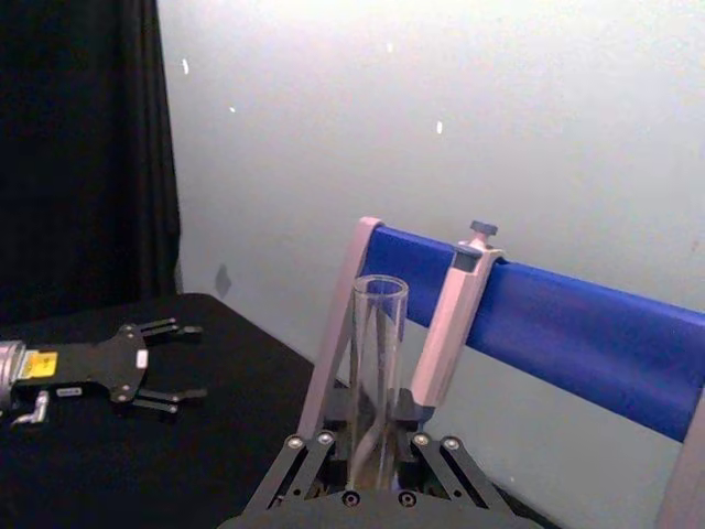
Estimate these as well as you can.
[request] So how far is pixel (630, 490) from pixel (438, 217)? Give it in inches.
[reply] About 11.9 in.
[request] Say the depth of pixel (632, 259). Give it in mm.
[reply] About 340 mm.
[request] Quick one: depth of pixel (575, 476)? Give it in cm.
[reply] About 39.9 cm.
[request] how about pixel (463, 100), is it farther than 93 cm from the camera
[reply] Nope.
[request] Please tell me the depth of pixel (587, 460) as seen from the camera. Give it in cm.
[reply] About 38.9 cm.
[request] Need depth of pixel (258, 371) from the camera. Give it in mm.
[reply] About 641 mm.
